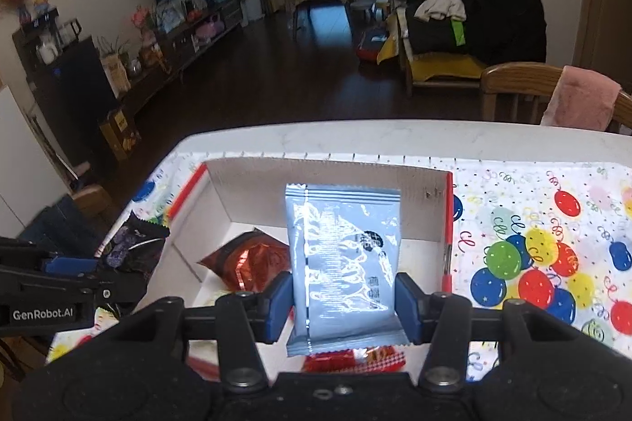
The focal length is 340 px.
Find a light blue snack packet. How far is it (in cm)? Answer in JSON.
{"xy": [342, 231], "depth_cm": 15.3}
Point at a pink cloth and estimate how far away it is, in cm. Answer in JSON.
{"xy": [584, 96], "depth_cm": 60.5}
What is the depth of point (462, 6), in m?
1.498
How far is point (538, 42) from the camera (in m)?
1.545
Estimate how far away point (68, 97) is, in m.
1.518
